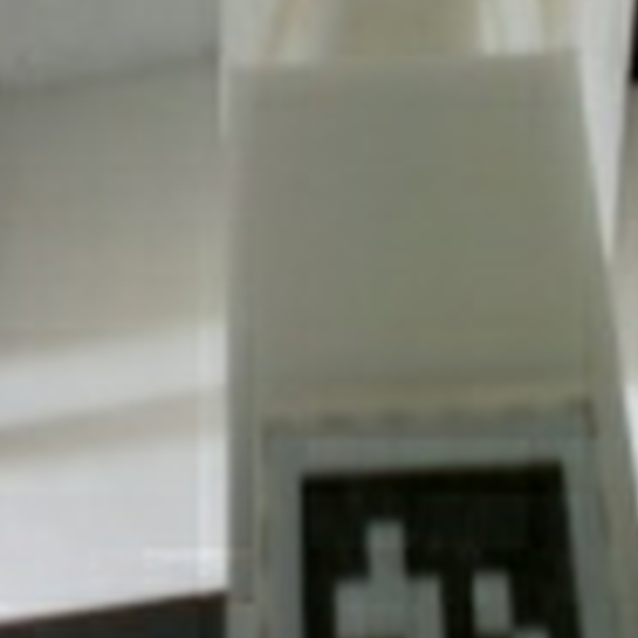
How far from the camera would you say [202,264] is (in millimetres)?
140

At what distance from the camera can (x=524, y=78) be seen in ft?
0.285

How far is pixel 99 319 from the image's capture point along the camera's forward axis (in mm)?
138

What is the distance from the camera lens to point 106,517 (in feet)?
0.483

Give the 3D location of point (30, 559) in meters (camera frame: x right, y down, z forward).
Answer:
(-0.039, 0.018, 0.150)

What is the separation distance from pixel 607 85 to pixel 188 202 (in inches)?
2.16

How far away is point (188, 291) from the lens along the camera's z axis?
13.8cm

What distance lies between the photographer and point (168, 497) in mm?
146

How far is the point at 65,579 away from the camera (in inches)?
6.00

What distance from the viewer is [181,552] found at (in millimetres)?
151

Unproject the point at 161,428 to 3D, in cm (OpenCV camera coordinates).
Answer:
(-2.0, 0.8, 14.0)

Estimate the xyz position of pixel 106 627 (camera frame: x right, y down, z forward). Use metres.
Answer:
(-0.042, 0.034, 0.218)

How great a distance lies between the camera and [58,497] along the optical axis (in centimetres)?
14.5
